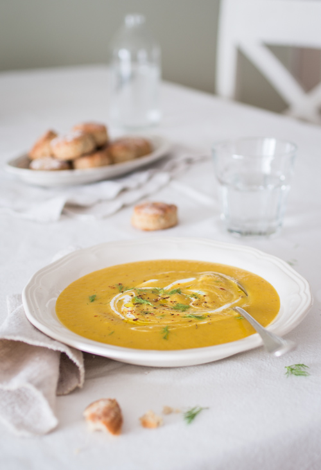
the silver spoon z-depth ... 56.5 cm
object length the glass bottle ... 18.7 cm
the clear water glass real width ... 7.5 cm
the buckwheat biscuit near (154, 216) estimated length ... 4.8 cm
width of the glass bottle in scene ... 8.1 cm
Euclidean the clear water glass near (253, 183)–the buckwheat biscuit near (154, 216) ... 11.3 cm
